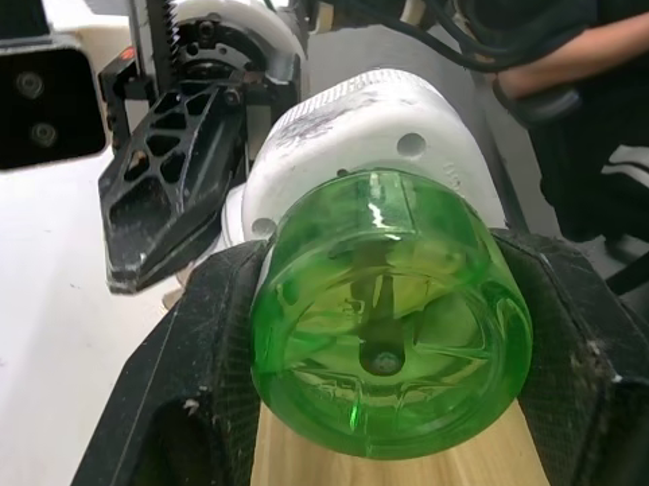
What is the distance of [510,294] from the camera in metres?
0.075

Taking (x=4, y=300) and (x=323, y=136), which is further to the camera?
(x=4, y=300)

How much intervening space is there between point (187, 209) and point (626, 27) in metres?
0.929

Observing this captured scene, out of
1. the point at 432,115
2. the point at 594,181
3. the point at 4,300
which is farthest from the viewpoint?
the point at 594,181

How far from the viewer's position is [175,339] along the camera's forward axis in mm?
69

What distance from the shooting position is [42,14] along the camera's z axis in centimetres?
15.3

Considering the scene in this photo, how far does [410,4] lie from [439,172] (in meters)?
0.203

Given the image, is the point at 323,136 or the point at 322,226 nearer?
the point at 322,226

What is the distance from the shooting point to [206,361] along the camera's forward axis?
6.5 centimetres

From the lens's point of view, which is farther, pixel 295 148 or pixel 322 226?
pixel 295 148

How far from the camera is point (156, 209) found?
122 mm

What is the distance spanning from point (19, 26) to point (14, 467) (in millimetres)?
224

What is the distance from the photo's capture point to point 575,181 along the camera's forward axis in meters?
0.974

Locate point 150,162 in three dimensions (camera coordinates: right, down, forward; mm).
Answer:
(-44, -20, 132)

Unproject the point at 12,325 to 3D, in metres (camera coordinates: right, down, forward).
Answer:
(-0.179, 0.047, 0.309)

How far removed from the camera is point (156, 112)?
149 mm

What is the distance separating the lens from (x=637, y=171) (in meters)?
0.926

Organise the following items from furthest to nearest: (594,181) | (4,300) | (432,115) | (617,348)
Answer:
(594,181) > (4,300) > (432,115) > (617,348)

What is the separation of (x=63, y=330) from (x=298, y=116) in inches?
11.59

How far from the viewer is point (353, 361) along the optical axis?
0.278 ft

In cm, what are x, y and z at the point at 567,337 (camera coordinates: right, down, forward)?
(3.1, 1.2, 6.7)

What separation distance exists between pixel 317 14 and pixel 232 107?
14.1 centimetres

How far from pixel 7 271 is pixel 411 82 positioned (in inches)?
11.77
